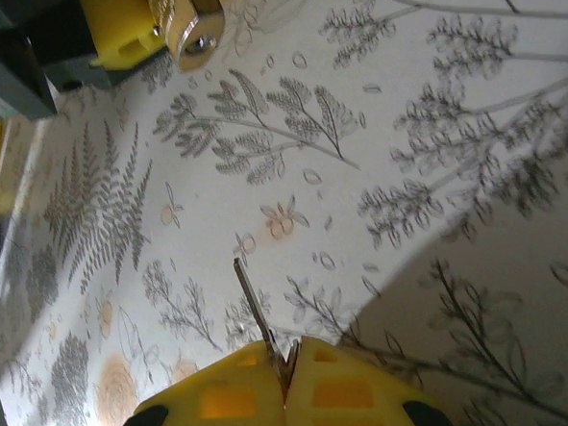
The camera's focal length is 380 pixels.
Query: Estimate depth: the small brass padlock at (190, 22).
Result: about 0.091 m
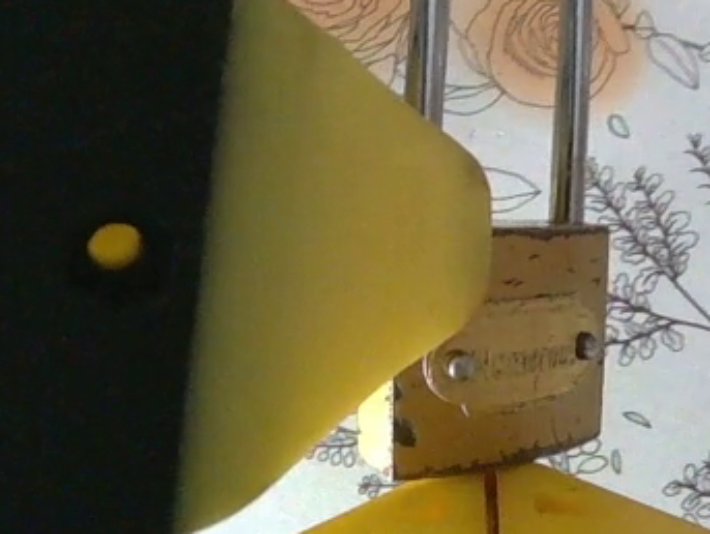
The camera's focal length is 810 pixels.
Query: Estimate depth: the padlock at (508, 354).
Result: about 0.083 m
